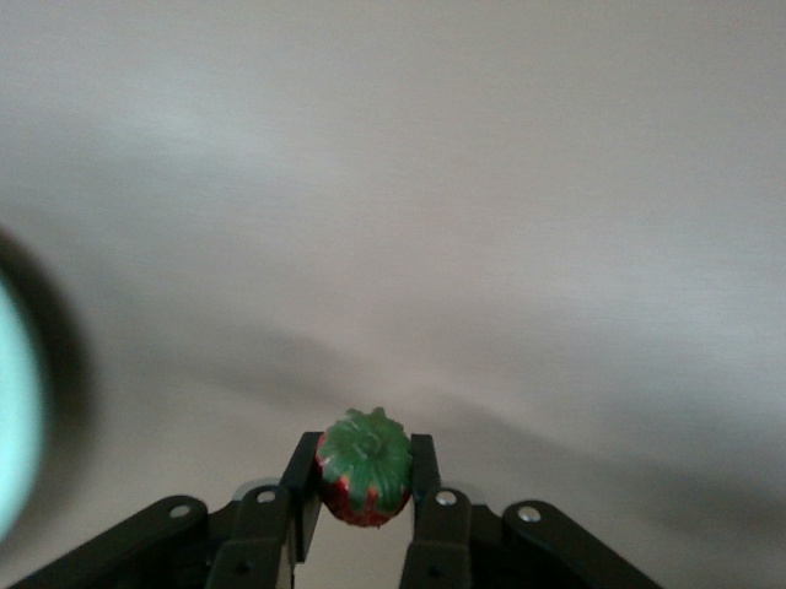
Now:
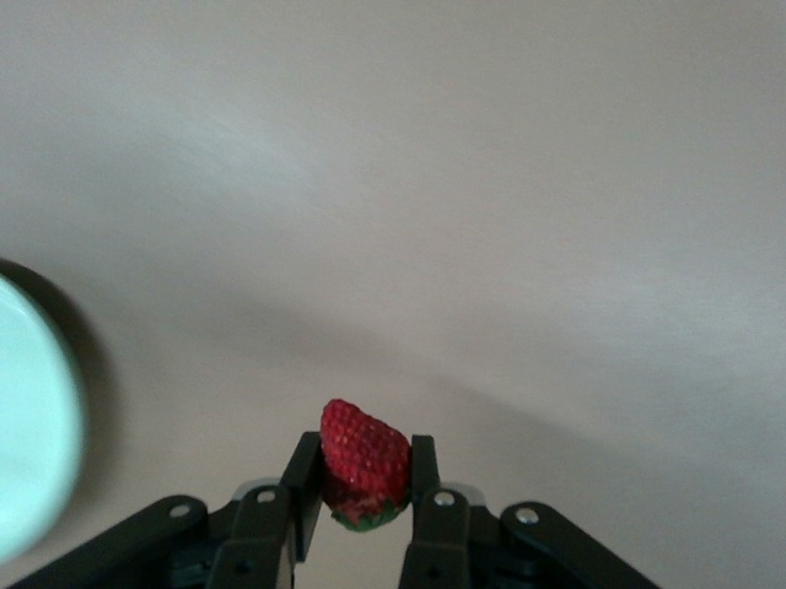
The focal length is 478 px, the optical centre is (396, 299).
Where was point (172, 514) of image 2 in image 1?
on the gripper
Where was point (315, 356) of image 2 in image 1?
[340, 307]
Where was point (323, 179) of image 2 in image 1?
[346, 83]
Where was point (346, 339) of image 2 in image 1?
[380, 284]
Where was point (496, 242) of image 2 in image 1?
[564, 155]
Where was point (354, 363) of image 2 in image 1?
[390, 314]
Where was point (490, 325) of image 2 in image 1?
[558, 260]
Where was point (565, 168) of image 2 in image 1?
[647, 61]
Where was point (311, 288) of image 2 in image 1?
[333, 222]
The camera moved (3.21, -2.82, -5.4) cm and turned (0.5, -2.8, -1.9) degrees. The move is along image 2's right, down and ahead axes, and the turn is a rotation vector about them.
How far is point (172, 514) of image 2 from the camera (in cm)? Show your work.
Match in image 1: it moves with the camera, so can't triangulate
Depth ≈ 10.7 cm
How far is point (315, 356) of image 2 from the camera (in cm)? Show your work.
Match in image 1: (340, 307)
Lens distortion: small
With the camera's turn undone = (340, 307) rotated by (-0.5, 2.8, 1.9) degrees = (363, 310)
Parallax in x = 363 − 315 = 48 px
Pixels from centre = 363 − 396 = -33 px
Depth = (focal length × move right − pixels from centre × move ahead) / parallax = (478 × 3.21 − (-33) × (-5.4)) / 48 = (1534.38 − 178.2) / 48 = 1356.18 / 48 = 28.3 cm
